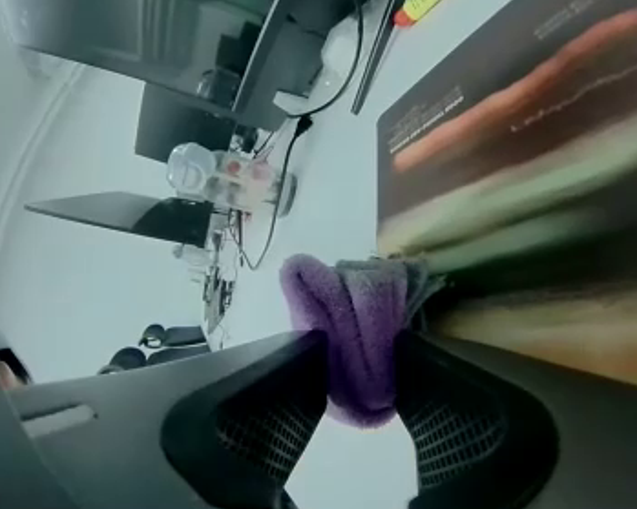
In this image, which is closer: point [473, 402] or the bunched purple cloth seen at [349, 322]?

point [473, 402]

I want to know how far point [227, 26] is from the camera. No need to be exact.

22 centimeters

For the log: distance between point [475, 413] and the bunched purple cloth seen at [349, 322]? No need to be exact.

6 centimeters

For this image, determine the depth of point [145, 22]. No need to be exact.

21 centimeters

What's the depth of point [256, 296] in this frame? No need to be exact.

52 centimeters

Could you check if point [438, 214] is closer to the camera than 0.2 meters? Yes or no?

yes

